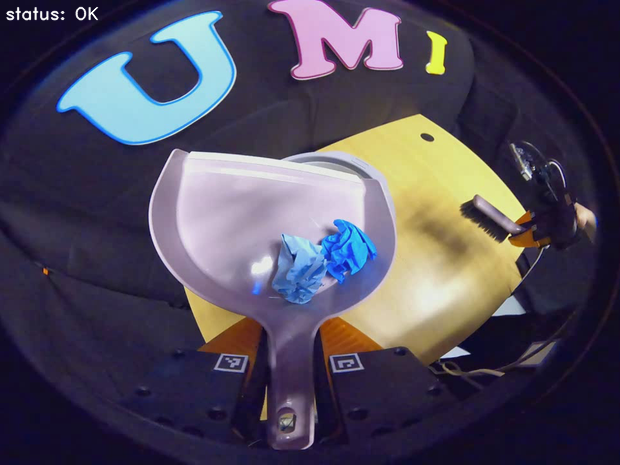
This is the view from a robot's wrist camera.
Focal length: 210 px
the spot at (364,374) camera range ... 5.9 centimeters
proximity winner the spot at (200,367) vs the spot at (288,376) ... the spot at (200,367)
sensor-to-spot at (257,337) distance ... 9.6 centimeters
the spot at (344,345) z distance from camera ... 9.1 centimeters
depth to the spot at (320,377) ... 6.8 centimeters
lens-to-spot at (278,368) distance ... 8.7 centimeters
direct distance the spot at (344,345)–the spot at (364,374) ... 3.2 centimeters
